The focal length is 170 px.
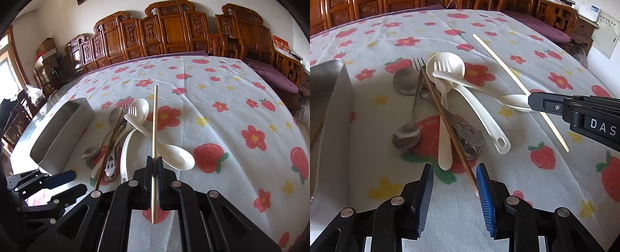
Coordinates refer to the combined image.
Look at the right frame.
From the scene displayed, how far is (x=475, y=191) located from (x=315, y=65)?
0.888 ft

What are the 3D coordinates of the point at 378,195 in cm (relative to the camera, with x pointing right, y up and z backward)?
(-7.8, -6.4, -13.1)

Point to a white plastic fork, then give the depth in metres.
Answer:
(445, 147), 0.164 metres

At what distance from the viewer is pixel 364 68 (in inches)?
10.02

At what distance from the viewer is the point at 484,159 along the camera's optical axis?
17.0 cm

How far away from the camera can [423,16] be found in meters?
0.477

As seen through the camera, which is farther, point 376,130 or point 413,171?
point 376,130

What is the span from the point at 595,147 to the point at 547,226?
8.07 inches

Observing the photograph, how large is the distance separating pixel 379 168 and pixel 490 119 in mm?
123

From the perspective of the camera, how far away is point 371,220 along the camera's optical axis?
6.4 centimetres

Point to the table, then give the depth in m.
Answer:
(557, 191), 0.153 m

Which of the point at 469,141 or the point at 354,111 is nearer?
the point at 469,141

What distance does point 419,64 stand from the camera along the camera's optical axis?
0.272m

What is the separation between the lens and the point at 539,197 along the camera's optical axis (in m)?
0.148

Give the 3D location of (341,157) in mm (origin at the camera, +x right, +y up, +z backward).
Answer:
(-117, -30, -130)

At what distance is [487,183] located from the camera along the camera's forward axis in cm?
9.5

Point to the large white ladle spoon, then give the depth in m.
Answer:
(455, 70), 0.232 m

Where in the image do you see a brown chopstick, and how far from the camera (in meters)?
(450, 131), 0.172 meters

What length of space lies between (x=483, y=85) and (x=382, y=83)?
153 millimetres

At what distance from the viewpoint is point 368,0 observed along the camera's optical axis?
2.660ft

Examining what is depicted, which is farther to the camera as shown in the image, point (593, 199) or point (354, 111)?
point (354, 111)

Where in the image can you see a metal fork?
(419, 65)
